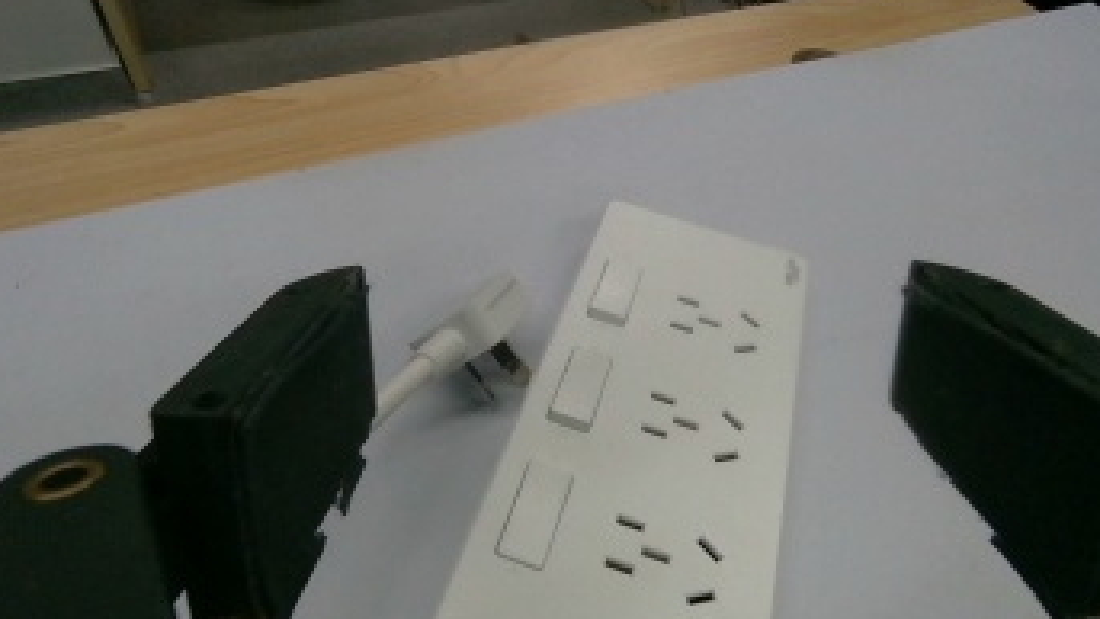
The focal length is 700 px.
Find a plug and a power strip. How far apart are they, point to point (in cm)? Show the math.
Plug: at (489, 344), depth ≈ 22.5 cm
Power strip: at (646, 457), depth ≈ 21.3 cm
Difference across the image ≈ 5.9 cm
Depth difference = 22.5 - 21.3 = 1.2 cm
Distance = sqrt(difference across the image^2 + depth difference^2) = sqrt(5.9^2 + 1.2^2) = 6.0 cm
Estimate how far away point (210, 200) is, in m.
0.298
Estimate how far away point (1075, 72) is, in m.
0.461
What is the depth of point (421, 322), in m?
0.268
